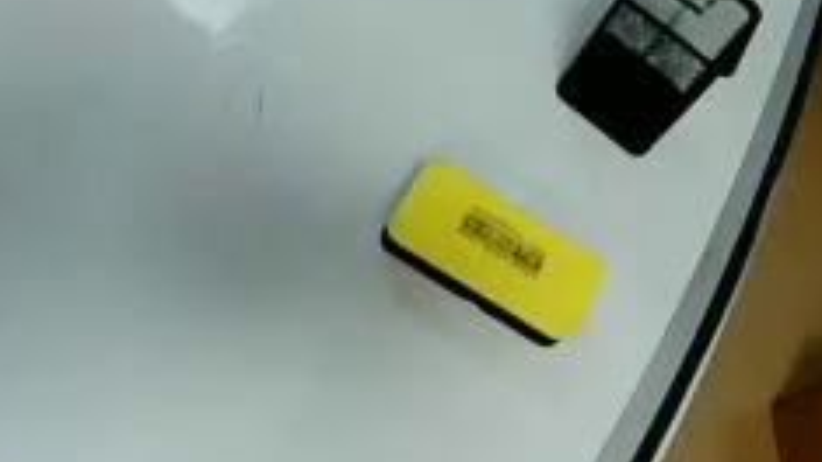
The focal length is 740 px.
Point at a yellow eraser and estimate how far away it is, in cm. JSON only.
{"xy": [452, 229], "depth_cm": 36.4}
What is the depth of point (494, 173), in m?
0.414
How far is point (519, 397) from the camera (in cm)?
35.5
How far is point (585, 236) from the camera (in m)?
0.407
